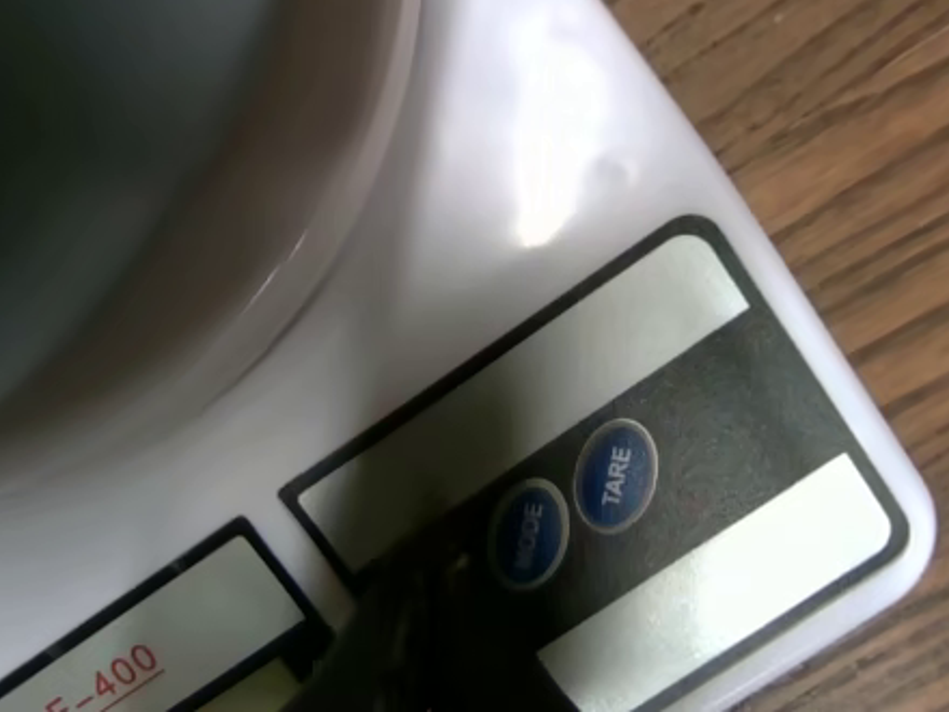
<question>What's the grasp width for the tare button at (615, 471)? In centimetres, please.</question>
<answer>Something like 1.1 centimetres.</answer>
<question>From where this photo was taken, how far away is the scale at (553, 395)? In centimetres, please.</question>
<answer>9.3 centimetres or so.</answer>
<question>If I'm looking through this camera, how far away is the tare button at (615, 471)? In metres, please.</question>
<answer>Somewhere near 0.094 metres.</answer>
